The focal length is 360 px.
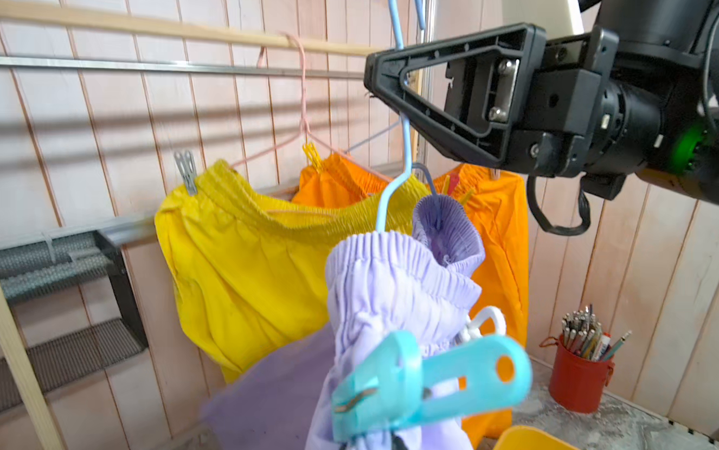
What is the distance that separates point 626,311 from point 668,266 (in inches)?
4.65

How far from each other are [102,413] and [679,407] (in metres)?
1.057

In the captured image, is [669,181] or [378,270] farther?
[669,181]

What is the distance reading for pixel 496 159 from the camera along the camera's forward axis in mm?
186

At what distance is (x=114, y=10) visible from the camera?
491mm

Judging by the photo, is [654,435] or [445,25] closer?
[654,435]

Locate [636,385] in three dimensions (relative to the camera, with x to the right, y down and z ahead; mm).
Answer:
(593, 322, 740)

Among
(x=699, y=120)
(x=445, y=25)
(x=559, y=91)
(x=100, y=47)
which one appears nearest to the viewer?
(x=559, y=91)

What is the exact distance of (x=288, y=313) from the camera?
532 mm

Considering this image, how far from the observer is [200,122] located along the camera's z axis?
1.976 ft

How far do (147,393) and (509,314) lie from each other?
0.615 m

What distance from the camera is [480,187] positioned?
58.8 cm

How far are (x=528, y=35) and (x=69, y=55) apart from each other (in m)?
0.540

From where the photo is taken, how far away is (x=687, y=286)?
65.4 centimetres

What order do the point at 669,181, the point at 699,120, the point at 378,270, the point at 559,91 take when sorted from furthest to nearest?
the point at 669,181, the point at 699,120, the point at 559,91, the point at 378,270

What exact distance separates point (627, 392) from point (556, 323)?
19.0 centimetres

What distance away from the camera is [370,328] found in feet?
0.364

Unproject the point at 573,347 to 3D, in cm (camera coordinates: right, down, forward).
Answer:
(39.1, 21.1, 64.0)

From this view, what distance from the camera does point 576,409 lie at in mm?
666

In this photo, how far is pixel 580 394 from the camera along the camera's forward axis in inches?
25.89

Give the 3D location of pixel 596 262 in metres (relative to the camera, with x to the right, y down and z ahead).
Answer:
(0.504, 0.077, 0.752)

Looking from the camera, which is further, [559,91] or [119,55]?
[119,55]

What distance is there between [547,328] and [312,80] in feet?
2.437
